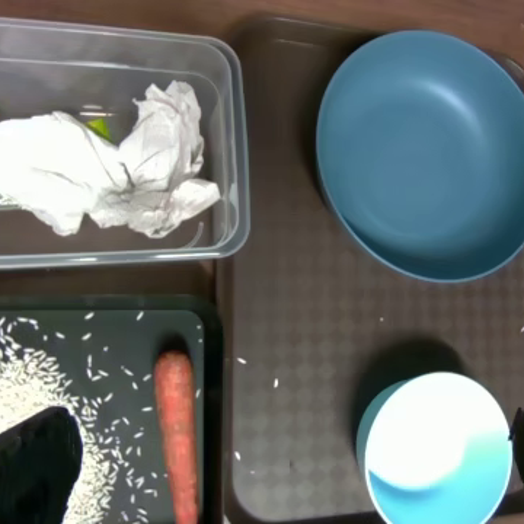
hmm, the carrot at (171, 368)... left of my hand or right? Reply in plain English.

Should be left.

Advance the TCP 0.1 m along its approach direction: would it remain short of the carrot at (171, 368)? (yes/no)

yes

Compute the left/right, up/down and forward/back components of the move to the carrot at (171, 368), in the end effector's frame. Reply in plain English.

It's 0.082 m left, 0.134 m down and 0.186 m forward.

